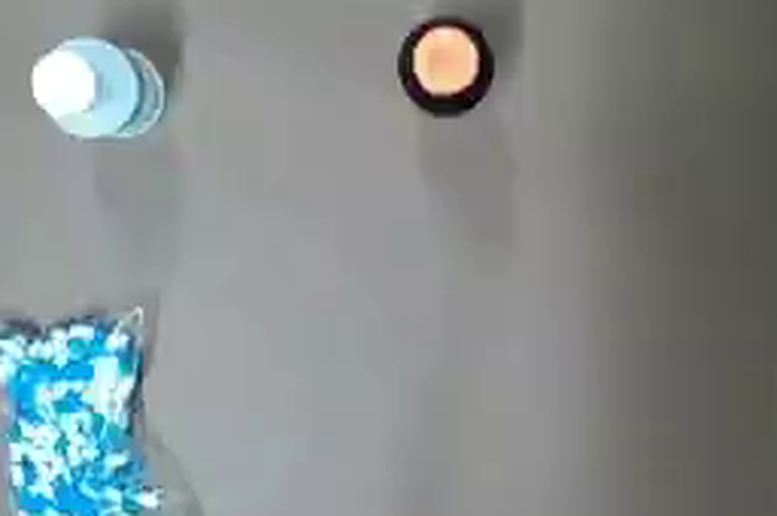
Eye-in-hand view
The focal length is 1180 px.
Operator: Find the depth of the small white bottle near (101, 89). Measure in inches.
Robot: I'd say 21.0 in.
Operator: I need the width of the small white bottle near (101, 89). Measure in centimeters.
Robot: 4.6 cm
